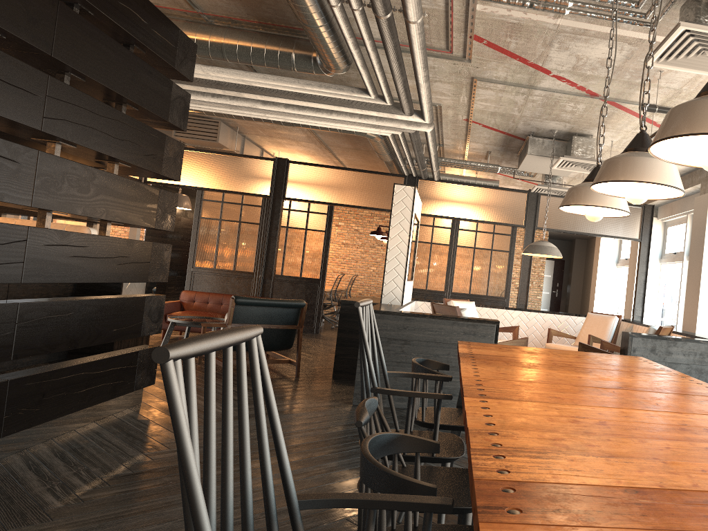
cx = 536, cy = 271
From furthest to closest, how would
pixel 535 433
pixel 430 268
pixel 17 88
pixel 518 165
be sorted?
pixel 430 268 → pixel 518 165 → pixel 17 88 → pixel 535 433

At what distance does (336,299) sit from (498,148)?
516 centimetres

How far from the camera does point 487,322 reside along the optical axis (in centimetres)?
508

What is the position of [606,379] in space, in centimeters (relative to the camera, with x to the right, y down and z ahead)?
(30, 46, 247)

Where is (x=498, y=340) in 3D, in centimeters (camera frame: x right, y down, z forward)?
(-47, 88, 728)

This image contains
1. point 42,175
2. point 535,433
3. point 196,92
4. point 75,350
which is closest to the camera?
point 535,433

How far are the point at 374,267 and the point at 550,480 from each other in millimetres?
13179

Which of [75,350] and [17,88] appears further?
[75,350]

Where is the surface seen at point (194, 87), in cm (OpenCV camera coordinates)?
(-325, -174, 545)

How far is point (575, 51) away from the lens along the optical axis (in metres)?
4.68

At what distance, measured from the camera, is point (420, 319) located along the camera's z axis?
4999 millimetres

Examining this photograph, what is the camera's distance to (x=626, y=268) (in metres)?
12.7

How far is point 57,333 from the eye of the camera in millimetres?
3185

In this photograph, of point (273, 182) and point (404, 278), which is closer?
point (404, 278)

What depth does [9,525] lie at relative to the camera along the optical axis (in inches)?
89.8

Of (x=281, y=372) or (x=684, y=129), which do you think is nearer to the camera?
(x=684, y=129)

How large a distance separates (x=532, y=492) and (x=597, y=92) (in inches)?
200

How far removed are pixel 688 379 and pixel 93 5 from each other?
12.4 feet

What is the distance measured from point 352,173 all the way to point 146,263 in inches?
204

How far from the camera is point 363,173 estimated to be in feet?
29.6

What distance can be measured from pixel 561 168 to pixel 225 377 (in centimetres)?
669

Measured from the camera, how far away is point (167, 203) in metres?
4.24

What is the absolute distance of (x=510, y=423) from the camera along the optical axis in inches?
59.0
